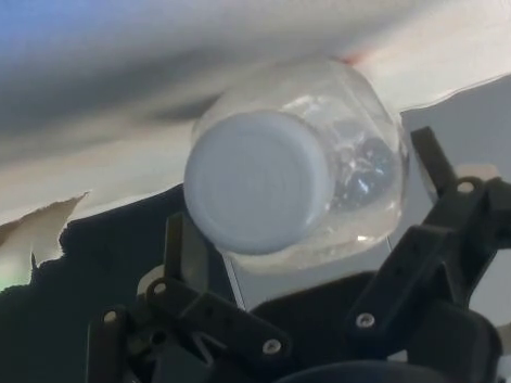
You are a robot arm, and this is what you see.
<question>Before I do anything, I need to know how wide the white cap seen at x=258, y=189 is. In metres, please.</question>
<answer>About 0.032m</answer>
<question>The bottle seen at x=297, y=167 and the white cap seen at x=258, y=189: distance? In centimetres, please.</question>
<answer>About 1.0cm</answer>
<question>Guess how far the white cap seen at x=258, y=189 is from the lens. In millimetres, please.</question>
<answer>About 142mm</answer>
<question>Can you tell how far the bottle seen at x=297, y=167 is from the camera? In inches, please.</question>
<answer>About 5.5in</answer>
